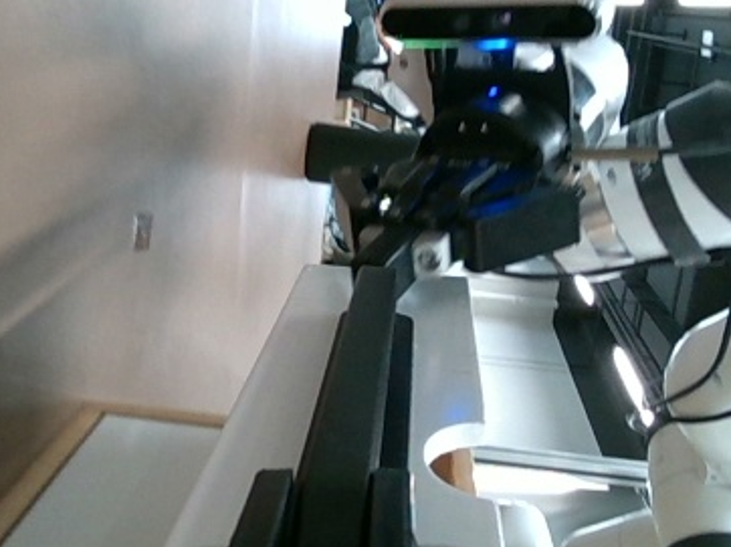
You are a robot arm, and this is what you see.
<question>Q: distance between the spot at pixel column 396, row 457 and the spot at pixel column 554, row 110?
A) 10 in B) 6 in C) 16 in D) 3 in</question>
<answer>A</answer>
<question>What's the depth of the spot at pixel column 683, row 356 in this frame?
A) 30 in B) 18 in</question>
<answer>A</answer>
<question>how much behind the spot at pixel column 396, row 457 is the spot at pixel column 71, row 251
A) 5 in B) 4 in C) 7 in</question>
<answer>C</answer>
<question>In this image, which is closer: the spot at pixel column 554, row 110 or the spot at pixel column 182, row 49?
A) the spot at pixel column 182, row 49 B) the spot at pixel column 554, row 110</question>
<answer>B</answer>
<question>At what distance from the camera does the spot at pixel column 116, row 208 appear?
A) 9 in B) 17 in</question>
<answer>B</answer>
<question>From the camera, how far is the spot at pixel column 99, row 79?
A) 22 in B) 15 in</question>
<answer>B</answer>
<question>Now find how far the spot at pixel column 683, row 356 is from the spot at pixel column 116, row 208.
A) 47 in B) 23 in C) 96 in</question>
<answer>B</answer>
